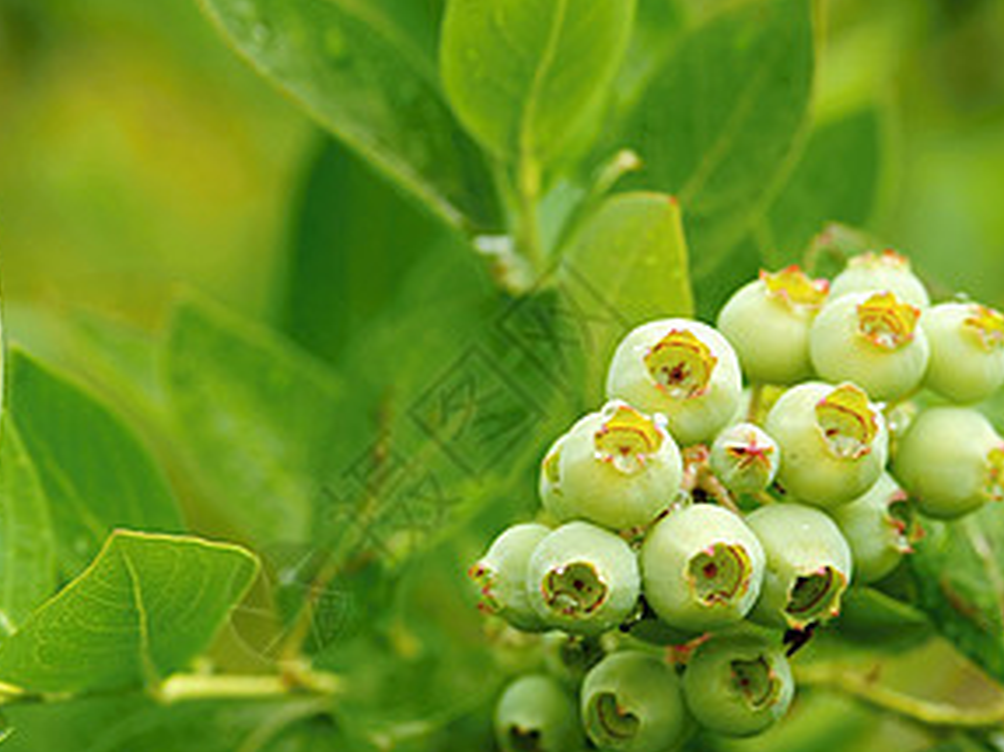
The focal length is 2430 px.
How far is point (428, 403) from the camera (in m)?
0.261
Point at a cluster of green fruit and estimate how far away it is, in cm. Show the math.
Location: (739, 505)
Edges: (502, 729), (970, 302)
Span in pixels = sqrt((970 - 502)^2 + (729 - 302)^2) = 634 px
Real span: about 5.8 cm
Distance = focal length * real span / span in pixels = 2430 * 5.8 / 634 = 22.2 cm
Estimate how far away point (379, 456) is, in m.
0.265
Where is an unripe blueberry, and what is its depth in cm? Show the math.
Location: (680, 376)
Edges: (620, 344), (736, 407)
Span in pixels = sqrt((736 - 620)^2 + (407 - 344)^2) = 132 px
Real span: about 1.2 cm
Distance = focal length * real span / span in pixels = 2430 * 1.2 / 132 = 22.1 cm
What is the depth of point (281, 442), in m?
0.296
